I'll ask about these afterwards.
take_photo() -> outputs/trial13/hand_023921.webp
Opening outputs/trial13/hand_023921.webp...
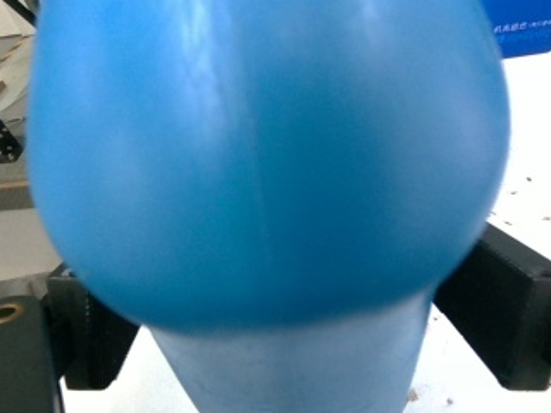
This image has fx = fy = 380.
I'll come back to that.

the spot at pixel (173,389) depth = 171 millimeters
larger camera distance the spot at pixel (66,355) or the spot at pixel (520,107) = the spot at pixel (520,107)
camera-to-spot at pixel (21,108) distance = 1734 millimeters
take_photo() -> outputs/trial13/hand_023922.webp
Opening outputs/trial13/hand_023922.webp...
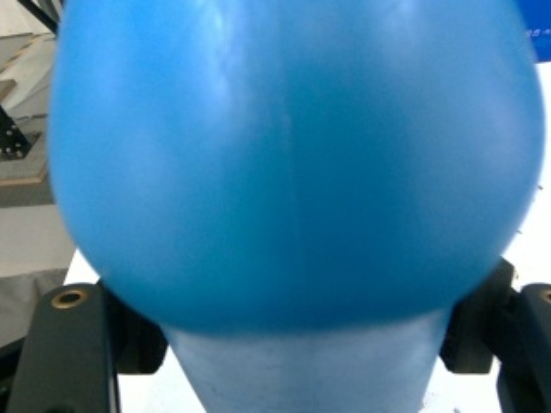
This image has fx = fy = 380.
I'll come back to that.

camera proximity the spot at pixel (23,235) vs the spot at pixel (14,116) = the spot at pixel (23,235)
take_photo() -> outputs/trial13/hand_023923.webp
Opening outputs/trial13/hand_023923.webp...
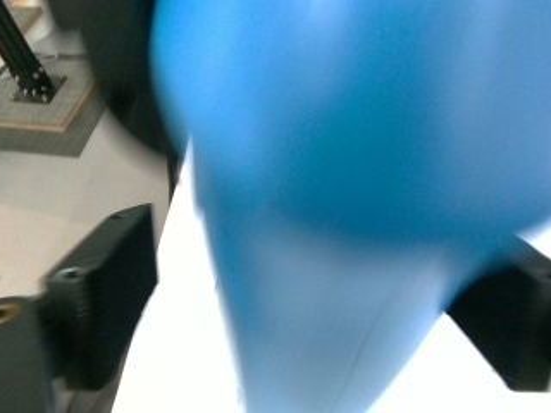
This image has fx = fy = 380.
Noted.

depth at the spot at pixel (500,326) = 79 millimeters
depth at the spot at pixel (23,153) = 1341 millimeters
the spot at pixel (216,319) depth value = 310 millimeters
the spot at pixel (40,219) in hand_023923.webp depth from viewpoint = 1177 millimeters
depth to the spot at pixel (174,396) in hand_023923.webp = 276 millimeters
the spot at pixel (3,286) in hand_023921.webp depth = 377 millimeters
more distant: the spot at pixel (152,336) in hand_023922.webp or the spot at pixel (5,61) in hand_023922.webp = the spot at pixel (5,61) in hand_023922.webp
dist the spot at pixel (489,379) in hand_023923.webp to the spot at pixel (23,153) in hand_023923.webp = 1561 millimeters
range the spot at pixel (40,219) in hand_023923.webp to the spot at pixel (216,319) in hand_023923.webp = 1127 millimeters
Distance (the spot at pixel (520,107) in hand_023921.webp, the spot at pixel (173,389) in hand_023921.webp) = 303 millimeters
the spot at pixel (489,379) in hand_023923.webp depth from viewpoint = 287 millimeters
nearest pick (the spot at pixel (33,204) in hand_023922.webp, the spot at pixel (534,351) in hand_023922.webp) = the spot at pixel (534,351) in hand_023922.webp
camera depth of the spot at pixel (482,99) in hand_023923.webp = 48 millimeters
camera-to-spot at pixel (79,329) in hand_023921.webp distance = 66 millimeters
